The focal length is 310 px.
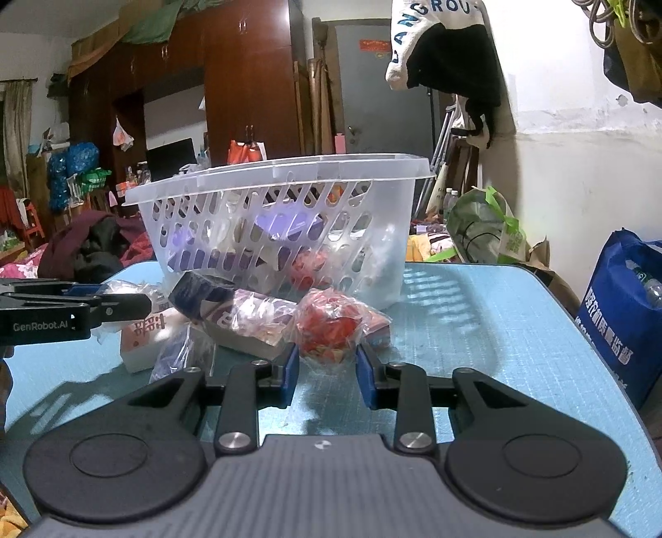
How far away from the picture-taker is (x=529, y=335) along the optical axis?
0.694ft

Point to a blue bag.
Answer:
(621, 315)

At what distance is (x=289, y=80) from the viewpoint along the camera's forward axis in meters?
2.039

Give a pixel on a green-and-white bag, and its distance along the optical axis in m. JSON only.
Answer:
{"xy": [484, 228], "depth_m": 0.884}

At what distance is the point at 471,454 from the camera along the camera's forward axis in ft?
0.157

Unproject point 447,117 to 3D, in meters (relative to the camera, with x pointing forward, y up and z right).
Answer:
(1.583, 0.957, 0.724)

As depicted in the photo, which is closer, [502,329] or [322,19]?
[502,329]

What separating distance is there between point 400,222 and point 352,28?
2.823 m

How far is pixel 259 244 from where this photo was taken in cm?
25.2

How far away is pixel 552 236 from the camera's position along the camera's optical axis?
0.773m

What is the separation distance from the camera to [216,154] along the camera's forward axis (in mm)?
2337

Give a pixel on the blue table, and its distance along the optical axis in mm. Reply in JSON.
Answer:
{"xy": [476, 323], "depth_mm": 238}

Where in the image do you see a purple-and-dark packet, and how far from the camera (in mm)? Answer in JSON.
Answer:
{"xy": [227, 304], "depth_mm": 219}

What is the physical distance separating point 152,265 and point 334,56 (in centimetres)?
265.4

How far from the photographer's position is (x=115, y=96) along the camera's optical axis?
2156 millimetres

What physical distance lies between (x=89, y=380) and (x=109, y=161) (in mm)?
3311

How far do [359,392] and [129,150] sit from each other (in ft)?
11.619

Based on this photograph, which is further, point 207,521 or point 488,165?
point 488,165

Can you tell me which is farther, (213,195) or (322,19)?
(322,19)

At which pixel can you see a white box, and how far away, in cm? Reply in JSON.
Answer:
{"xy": [145, 335], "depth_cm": 20.1}

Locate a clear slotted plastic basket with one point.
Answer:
(273, 174)

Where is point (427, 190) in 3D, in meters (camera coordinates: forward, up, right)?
(1.791, 0.527, 0.620)

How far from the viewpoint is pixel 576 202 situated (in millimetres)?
619
